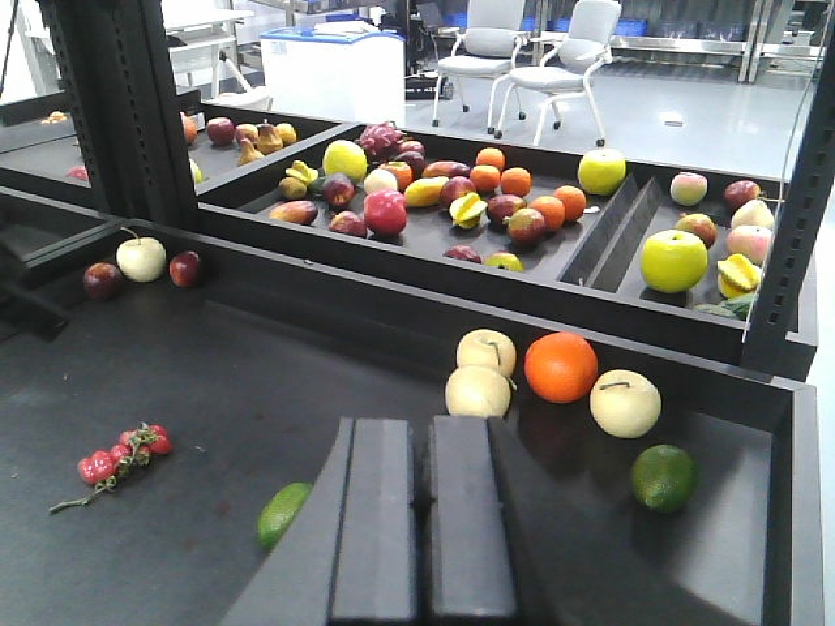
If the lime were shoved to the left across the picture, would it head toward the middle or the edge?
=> The middle.
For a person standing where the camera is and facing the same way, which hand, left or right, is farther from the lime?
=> Left.
